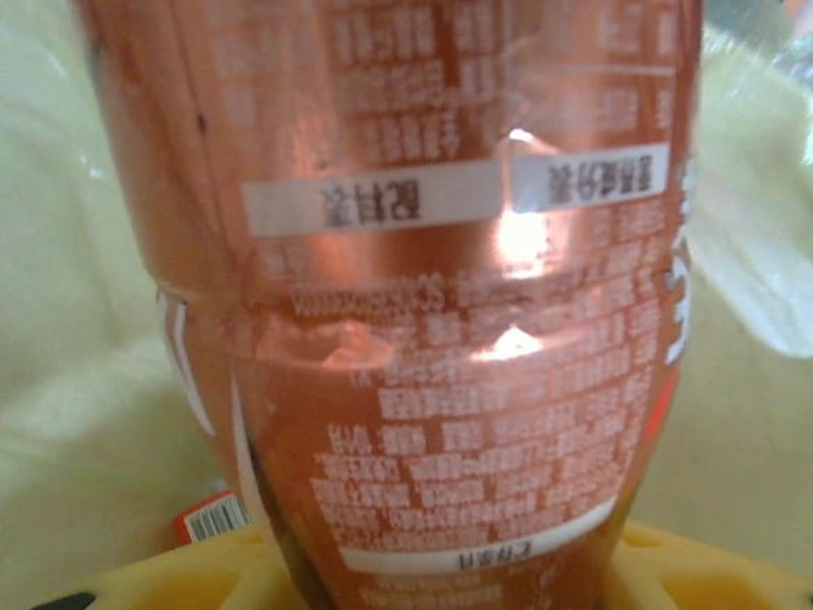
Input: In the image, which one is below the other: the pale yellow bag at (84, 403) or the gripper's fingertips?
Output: the gripper's fingertips
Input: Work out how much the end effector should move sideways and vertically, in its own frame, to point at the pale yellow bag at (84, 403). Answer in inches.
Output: left: 5.2 inches, down: 1.5 inches
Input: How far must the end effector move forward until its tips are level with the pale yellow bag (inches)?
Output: 3.9 inches
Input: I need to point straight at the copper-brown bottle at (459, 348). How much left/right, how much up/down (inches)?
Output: right: 0.0 inches, up: 1.9 inches
